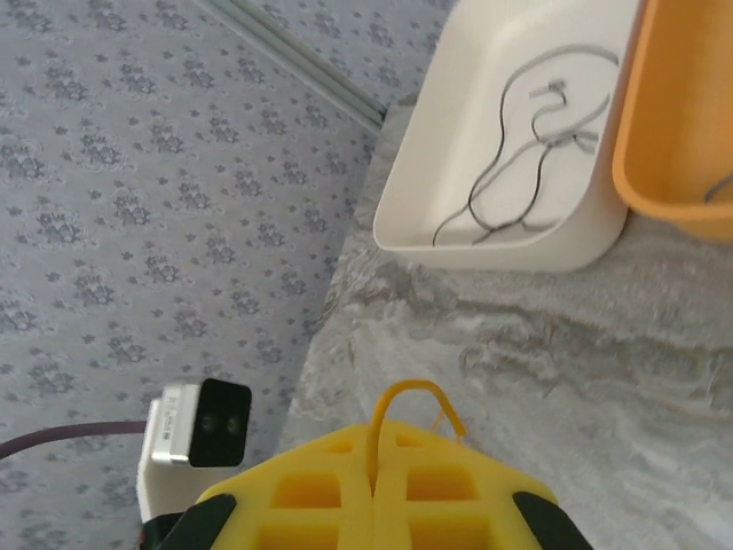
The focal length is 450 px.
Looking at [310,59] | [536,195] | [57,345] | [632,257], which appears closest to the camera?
[632,257]

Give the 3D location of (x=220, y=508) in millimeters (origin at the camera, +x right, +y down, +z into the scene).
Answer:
(-20, 32, 61)

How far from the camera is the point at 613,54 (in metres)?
0.42

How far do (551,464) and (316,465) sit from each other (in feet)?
1.01

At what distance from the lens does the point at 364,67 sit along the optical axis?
0.75m

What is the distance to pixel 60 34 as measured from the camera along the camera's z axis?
56.4cm

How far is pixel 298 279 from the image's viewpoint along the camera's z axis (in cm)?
74.0

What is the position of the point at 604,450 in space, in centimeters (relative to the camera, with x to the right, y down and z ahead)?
(16.1, 11.9, 30.1)

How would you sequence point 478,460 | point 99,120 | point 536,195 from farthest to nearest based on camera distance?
1. point 99,120
2. point 536,195
3. point 478,460

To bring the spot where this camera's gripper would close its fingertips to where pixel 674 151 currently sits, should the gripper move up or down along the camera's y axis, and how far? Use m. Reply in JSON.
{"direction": "up", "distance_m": 0.124}

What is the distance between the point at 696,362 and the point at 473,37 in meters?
0.47

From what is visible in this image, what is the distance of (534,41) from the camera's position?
52.8 cm

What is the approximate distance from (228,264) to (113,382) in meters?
0.22

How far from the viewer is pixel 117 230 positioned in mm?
588

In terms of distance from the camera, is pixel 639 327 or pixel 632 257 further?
pixel 632 257

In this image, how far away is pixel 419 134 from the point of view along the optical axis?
53.4 cm

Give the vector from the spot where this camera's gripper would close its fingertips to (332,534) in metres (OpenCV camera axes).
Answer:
(-0.006, -0.002, -0.036)

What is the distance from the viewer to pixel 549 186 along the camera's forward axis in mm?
423

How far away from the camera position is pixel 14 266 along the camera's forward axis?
52.3cm

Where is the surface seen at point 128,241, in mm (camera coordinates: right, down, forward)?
(-321, -46, 596)

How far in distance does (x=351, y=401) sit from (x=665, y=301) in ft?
1.15

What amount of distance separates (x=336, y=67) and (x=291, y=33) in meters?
0.09

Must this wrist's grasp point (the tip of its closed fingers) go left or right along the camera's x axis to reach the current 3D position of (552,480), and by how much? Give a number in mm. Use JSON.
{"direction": "right", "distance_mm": 132}

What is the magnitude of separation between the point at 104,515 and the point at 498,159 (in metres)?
0.65

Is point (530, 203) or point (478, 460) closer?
point (478, 460)

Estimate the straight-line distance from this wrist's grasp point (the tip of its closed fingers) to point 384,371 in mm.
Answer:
427
